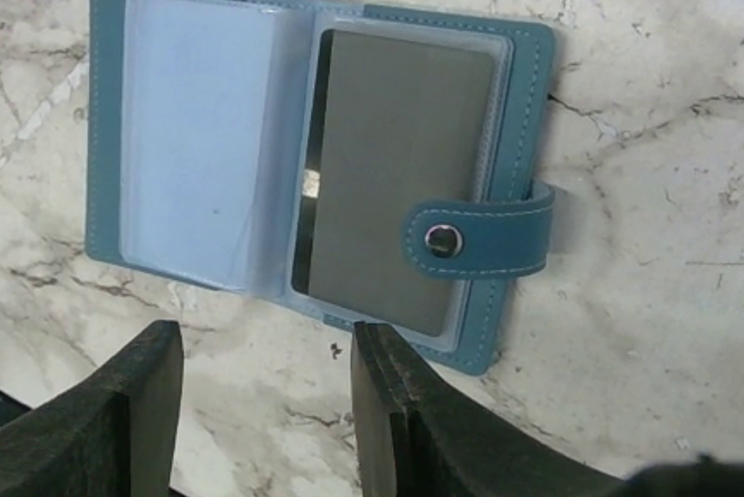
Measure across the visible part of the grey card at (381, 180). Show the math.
True span ≈ 5.3 cm
Opposite edges: (305, 167), (471, 196)
Span in the image = √((471 - 305)² + (196 - 167)²) = 169 px
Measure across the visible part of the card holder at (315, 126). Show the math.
True span ≈ 10.0 cm
Opposite edges: (297, 311), (332, 1)
Span in the image = √((332 - 297)² + (311 - 1)²) = 312 px
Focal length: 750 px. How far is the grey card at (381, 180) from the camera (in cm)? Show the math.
Depth = focal length · true span / span in the image = 750 · 5.3 / 169 = 23.5 cm
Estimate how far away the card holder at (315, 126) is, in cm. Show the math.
Depth = focal length · true span / span in the image = 750 · 10.0 / 312 = 24.0 cm
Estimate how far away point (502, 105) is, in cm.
20.3
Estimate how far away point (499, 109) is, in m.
0.20
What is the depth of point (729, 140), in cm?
18.6
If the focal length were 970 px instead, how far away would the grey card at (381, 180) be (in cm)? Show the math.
Depth = focal length · true span / span in the image = 970 · 5.3 / 169 = 30.4 cm
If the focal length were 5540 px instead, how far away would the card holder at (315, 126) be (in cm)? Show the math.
Depth = focal length · true span / span in the image = 5540 · 10.0 / 312 = 177.6 cm
